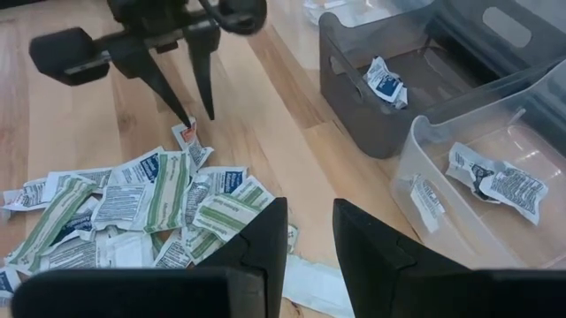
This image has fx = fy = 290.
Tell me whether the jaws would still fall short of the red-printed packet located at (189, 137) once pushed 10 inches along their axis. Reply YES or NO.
NO.

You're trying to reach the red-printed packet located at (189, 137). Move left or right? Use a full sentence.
To grasp the red-printed packet located at (189, 137), the jaws have to slide left.

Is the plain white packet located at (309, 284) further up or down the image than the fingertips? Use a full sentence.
In the image, the plain white packet located at (309, 284) appears further down.

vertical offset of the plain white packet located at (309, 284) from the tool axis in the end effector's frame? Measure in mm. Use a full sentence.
The up/down move of the end effector in its own frame that lines it up with the plain white packet located at (309, 284) is 111 millimeters down.

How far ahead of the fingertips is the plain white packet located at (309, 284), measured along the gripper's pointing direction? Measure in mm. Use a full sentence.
For the fingertips to be even with the plain white packet located at (309, 284), the arm must advance 77 millimeters.

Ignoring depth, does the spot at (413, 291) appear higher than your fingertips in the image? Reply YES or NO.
NO.

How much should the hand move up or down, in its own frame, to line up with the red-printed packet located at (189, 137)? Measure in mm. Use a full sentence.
In the gripper frame, the vertical correction needed to align with the red-printed packet located at (189, 137) is 25 millimeters down.

